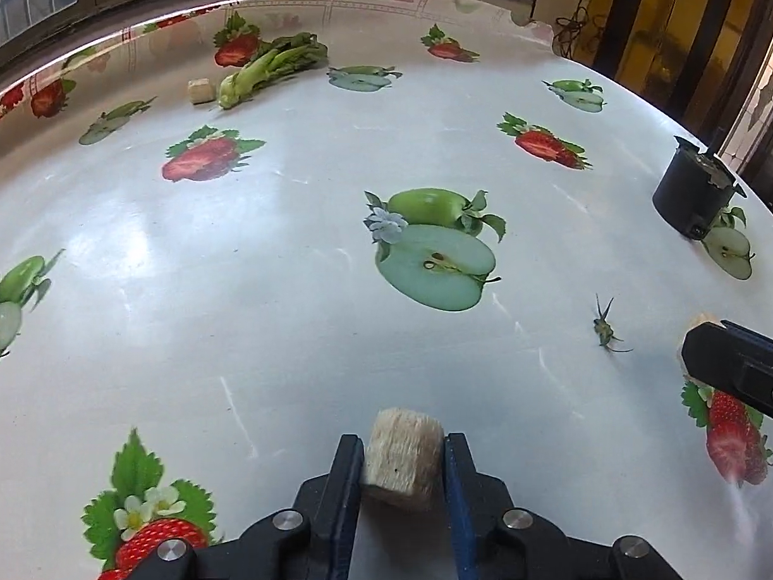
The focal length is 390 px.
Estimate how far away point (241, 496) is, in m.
0.118
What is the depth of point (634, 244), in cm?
22.0
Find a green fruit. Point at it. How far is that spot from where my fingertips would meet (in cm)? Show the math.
Where the fingertips would meet: at (400, 447), depth ≈ 13.1 cm
Green fruit: at (436, 265), depth ≈ 18.4 cm
Forward = object depth - fingertip depth = 18.4 - 13.1 = 5.3 cm
Right of the fingertips ≈ 1.7 cm
Down from the fingertips ≈ -7.3 cm
Straight-line distance = √(forward² + right² + down²) = √(5.3² + 1.7² + (-7.3)²) = 9.2 cm
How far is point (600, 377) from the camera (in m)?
0.160
